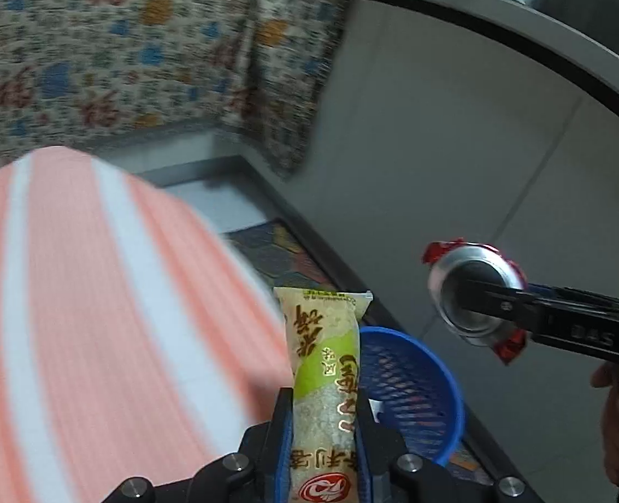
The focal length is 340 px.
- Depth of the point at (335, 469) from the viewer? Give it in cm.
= 8.7
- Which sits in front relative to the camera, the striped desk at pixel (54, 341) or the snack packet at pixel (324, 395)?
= snack packet
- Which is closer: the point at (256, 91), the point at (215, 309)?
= point at (215, 309)
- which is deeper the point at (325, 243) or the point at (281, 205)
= point at (281, 205)
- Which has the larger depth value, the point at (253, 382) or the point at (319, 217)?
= point at (319, 217)
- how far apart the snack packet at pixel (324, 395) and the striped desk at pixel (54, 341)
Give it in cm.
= 20.0
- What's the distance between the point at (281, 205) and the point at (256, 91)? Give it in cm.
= 37.1
